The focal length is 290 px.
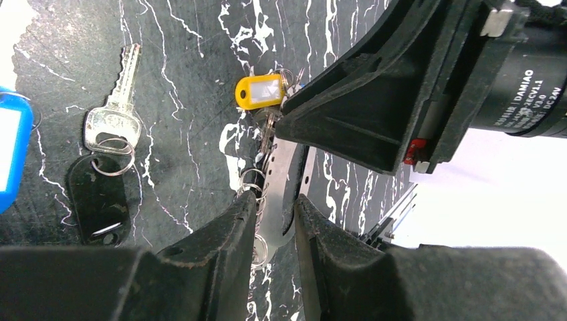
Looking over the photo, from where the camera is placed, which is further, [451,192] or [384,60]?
[451,192]

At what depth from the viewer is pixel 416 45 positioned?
0.419 ft

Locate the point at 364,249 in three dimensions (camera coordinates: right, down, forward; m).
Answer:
(0.022, 0.022, 0.074)

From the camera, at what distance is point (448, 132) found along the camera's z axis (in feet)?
0.462

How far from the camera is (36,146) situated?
11.2 cm

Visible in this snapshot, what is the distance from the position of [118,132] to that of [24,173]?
3.8 cm

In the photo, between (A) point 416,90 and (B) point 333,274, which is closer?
(B) point 333,274

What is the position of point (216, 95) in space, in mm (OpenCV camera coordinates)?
(-38, -42, 178)

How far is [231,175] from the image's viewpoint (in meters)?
0.199

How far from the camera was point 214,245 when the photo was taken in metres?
0.079

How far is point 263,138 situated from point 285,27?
3.41 inches

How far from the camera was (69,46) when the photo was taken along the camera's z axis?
0.375ft

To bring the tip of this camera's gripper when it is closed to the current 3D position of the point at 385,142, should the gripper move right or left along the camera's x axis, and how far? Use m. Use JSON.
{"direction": "right", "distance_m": 0.066}

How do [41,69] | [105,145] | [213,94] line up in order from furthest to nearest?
[213,94]
[105,145]
[41,69]

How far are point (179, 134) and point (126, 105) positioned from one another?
0.033 meters

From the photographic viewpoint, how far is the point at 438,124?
0.474 feet

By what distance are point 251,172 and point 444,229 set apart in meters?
0.643

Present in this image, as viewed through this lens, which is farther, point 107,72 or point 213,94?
point 213,94

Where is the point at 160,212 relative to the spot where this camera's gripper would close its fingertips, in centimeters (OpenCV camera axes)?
(-6.3, 1.0, 1.1)

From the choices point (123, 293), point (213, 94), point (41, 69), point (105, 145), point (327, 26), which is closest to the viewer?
point (123, 293)

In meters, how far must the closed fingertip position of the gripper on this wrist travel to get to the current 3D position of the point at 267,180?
0.080

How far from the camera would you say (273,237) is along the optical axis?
254mm

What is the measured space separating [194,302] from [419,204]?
75.3cm

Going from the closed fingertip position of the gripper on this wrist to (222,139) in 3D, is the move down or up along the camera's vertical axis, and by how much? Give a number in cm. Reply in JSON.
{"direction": "up", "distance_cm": 3.3}

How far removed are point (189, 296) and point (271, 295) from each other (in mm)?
238

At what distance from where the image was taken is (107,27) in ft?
0.407

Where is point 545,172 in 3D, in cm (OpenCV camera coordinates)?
(50.5, 1.8, 53.8)
